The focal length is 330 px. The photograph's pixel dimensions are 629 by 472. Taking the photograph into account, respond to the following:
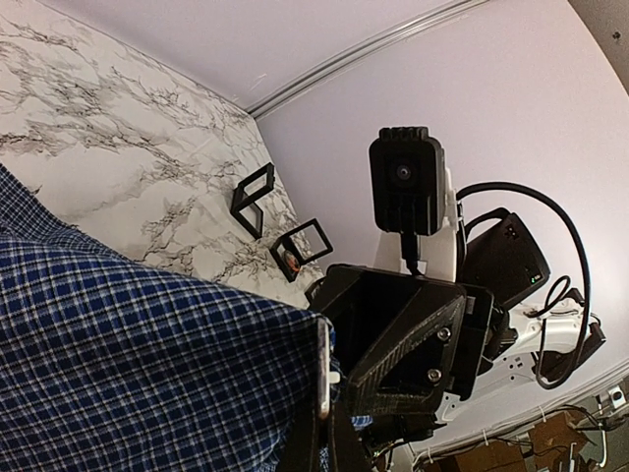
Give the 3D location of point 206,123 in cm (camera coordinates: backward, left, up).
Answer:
(-54.3, 20.4, 21.2)

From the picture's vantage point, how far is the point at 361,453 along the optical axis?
0.063 metres

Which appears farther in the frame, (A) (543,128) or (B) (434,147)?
(A) (543,128)

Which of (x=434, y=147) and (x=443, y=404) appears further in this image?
(x=443, y=404)

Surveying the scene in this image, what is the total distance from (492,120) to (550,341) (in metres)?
0.551

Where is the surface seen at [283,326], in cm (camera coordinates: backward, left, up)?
(-10.8, 1.3, -2.8)

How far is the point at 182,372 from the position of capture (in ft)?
0.317

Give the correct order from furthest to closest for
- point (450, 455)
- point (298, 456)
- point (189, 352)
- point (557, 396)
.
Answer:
1. point (450, 455)
2. point (557, 396)
3. point (189, 352)
4. point (298, 456)

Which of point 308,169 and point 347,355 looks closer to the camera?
point 347,355

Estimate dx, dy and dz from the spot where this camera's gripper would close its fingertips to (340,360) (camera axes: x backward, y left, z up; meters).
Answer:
(-0.072, -0.009, -0.008)

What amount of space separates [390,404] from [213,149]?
510 millimetres

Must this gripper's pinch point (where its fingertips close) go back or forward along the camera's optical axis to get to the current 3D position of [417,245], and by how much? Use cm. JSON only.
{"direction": "forward", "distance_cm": 9.0}

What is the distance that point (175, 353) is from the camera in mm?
96

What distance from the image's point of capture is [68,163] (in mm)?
242

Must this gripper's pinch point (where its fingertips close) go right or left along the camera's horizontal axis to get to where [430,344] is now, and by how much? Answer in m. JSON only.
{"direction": "right", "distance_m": 0.051}

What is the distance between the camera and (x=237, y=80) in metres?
0.669

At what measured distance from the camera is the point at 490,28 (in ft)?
2.140

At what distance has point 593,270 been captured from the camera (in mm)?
603

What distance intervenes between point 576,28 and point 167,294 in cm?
105.5

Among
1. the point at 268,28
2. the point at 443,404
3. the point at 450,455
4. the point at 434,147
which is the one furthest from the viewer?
the point at 450,455

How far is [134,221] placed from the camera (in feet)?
0.991

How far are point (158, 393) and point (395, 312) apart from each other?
0.122 meters

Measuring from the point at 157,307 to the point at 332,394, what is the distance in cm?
6.0

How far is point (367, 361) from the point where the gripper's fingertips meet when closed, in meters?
0.026

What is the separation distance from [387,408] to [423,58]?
0.819 metres

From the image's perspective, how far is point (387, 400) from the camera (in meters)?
0.121

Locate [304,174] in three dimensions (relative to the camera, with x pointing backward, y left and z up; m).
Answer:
(-0.805, 0.042, 0.167)
